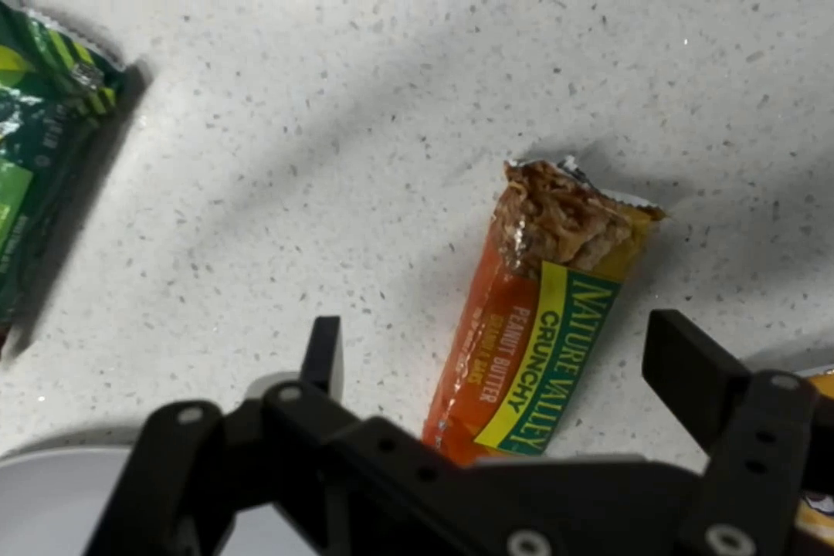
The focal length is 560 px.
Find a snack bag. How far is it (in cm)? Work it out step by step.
Position in the image: (570, 230)
Opposite edges: (470, 287), (590, 349)
Apparent size = √((590 - 470)² + (349 - 287)²) = 135 px
Actual size ≈ 4.1 cm
Depth = focal length · actual size / apparent size = 560 · 4.1 / 135 = 17.0 cm
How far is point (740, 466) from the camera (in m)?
0.08
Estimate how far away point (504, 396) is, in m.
0.18
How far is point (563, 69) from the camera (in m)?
0.17
